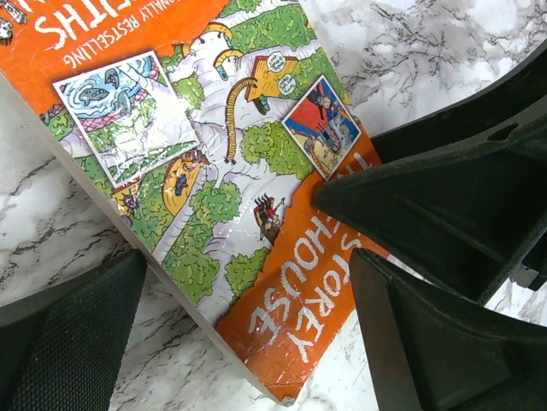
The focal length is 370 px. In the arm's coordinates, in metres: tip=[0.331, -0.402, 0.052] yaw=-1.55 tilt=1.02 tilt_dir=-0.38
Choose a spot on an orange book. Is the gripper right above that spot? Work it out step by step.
Orange book: at (179, 96)
Going straight down, the gripper lands at: (239, 255)
Error right in the picture ≈ -0.026 m
Error up in the picture ≈ 0.062 m
Picture right, in the arm's axes = (cos(yaw), sin(yaw)) = (cos(-1.55), sin(-1.55)) = (0.021, -1.000)
Picture up, in the arm's axes = (-sin(yaw), cos(yaw)) = (1.000, 0.021)
Move = error right × picture right + error up × picture up = -0.026 × (0.021, -1.000) + 0.062 × (1.000, 0.021) = (0.061, 0.027) m
New position = tip + move = (0.331, -0.402) + (0.061, 0.027) = (0.392, -0.375) m
Distance to move = √(0.061² + 0.027²) = 0.067 m
Lined up (within 0.02 m)? 0.067 ≥ 0.02, so no
